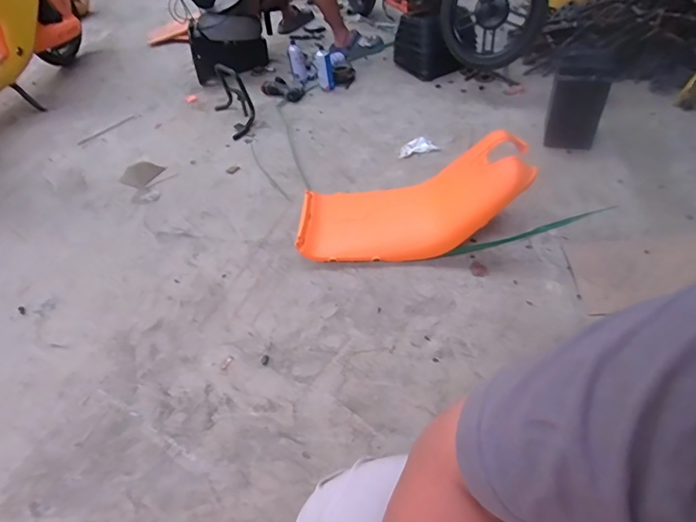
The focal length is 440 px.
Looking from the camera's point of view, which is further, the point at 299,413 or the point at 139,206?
the point at 139,206

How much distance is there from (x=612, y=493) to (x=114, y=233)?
1.672m

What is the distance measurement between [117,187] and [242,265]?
750 millimetres

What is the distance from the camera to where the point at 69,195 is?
5.821ft

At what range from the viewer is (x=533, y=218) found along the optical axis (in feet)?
4.671

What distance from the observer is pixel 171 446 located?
0.973m

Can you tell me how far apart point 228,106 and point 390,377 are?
5.578ft

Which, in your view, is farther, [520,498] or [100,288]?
[100,288]

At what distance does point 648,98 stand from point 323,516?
8.309 feet

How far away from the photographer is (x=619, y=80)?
2181 mm

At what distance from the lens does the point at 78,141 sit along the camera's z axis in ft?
6.997

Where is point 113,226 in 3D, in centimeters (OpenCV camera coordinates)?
(-82.5, -11.7, 160.6)

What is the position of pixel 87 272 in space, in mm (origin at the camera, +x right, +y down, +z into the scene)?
(-817, 42, 1426)

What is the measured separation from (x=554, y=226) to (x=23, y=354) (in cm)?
158.6

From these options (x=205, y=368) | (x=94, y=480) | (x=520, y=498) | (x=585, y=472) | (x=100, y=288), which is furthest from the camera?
(x=100, y=288)

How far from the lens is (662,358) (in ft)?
0.590

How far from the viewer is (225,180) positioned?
1.718m

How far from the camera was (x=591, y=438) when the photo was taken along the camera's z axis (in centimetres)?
20.0

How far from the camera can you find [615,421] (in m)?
0.190

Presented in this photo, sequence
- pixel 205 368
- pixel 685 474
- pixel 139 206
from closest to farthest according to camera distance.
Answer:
pixel 685 474, pixel 205 368, pixel 139 206

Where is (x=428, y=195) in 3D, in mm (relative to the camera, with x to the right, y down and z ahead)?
(233, -183, 1246)

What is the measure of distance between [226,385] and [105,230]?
87.1 centimetres

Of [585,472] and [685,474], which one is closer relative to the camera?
[685,474]
